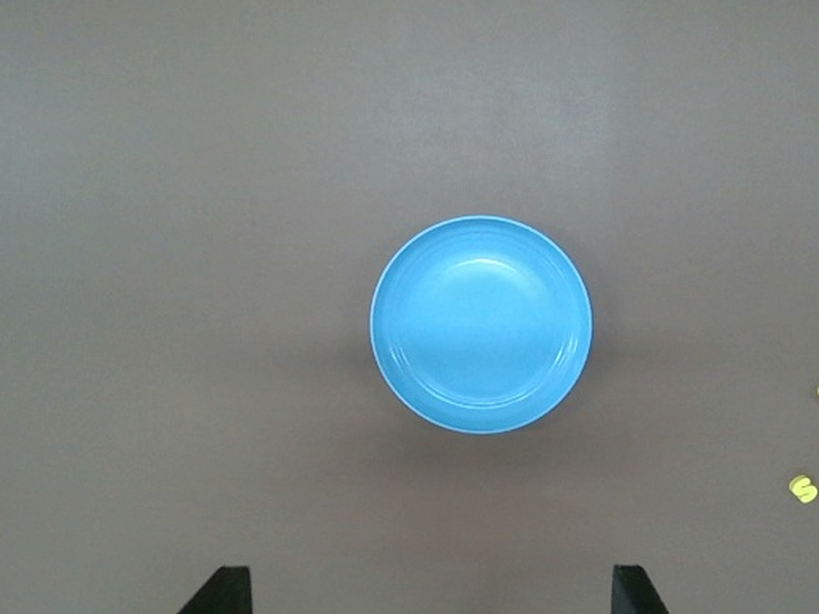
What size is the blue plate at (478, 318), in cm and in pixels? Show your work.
True size ≈ 19.6 cm
Edges: (371, 324), (590, 324)
Size in pixels = 590 − 371 = 219 px
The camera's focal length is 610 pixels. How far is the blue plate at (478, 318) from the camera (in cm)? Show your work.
Distance from the camera = focal length × true size / size in pixels = 610 × 19.6 / 219 = 54.6 cm
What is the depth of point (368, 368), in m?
0.581
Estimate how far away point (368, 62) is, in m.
0.525
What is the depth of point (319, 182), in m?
0.547
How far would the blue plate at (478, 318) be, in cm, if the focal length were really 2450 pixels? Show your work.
Distance from the camera = focal length × true size / size in pixels = 2450 × 19.6 / 219 = 219.3 cm
